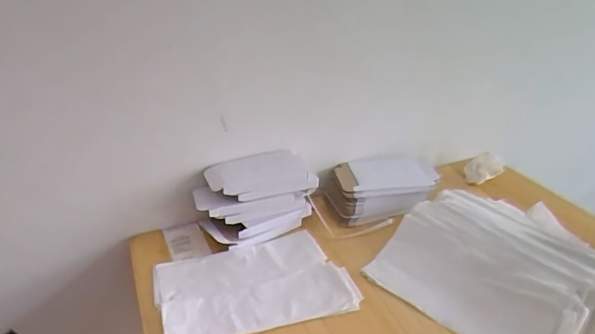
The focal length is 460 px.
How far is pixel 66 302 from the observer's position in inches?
29.20

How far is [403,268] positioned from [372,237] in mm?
88

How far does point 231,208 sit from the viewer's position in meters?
0.693

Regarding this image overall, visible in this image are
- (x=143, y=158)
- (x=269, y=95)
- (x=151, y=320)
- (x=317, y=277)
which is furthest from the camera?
(x=269, y=95)

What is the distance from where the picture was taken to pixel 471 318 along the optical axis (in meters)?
0.573

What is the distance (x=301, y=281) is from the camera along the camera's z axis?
643 millimetres

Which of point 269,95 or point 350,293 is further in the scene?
point 269,95

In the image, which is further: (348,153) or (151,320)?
(348,153)

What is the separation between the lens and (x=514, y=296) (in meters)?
0.570

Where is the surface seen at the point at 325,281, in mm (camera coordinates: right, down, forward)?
(40, 161, 641)

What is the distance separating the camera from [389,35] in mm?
580

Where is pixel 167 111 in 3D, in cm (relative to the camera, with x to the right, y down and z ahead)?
(-19.9, -8.5, 69.7)

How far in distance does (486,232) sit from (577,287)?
0.447ft

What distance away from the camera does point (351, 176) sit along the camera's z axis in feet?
2.679

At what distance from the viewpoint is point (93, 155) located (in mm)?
702

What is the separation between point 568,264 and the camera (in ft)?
1.889

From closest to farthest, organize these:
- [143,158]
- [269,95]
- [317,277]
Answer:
[317,277] → [143,158] → [269,95]

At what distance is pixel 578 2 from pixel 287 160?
0.559 metres

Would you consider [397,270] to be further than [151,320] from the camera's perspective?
Yes

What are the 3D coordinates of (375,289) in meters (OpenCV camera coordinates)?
(0.109, 0.172, 0.636)

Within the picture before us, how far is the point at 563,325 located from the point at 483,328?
88mm

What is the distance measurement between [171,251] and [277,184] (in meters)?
0.196

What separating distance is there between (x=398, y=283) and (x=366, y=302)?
0.056 meters
